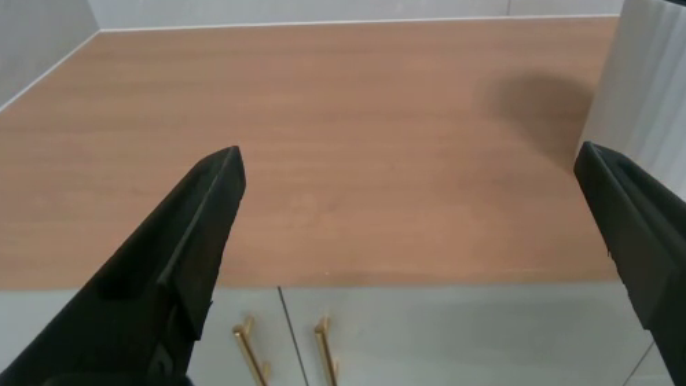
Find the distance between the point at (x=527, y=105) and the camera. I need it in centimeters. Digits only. 56.8
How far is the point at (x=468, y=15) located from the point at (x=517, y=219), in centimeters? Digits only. 51.8
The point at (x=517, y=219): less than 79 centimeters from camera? Yes.
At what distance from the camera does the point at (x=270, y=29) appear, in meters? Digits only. 0.807
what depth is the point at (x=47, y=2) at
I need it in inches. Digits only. 28.7
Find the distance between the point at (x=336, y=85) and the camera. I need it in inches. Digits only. 25.0
